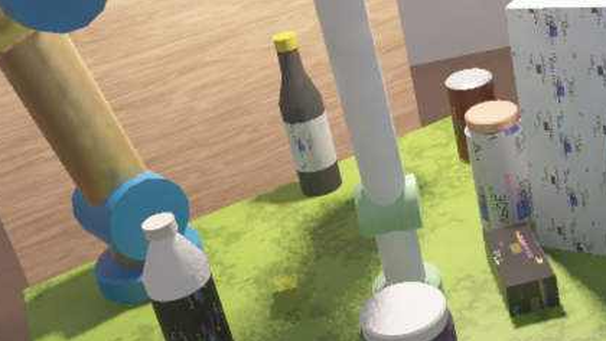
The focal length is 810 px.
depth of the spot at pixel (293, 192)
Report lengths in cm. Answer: 118.9
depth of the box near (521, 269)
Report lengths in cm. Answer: 82.1
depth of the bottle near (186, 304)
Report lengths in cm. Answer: 81.9
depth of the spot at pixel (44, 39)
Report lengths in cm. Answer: 89.8
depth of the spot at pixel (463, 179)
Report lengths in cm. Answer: 109.7
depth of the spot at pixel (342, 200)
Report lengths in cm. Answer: 113.3
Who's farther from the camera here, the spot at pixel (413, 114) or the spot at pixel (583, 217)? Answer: spot at pixel (413, 114)
